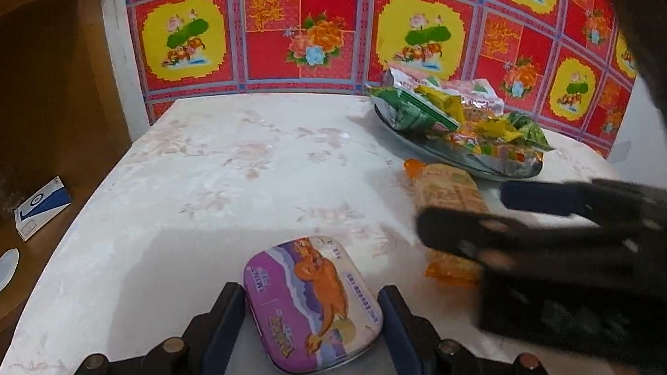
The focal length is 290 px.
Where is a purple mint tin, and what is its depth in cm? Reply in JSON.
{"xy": [316, 314], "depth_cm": 10.3}
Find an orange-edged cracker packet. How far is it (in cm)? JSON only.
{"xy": [440, 186], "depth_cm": 15.4}
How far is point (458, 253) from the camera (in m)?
0.10
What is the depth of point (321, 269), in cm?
11.7
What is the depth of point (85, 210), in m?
0.17
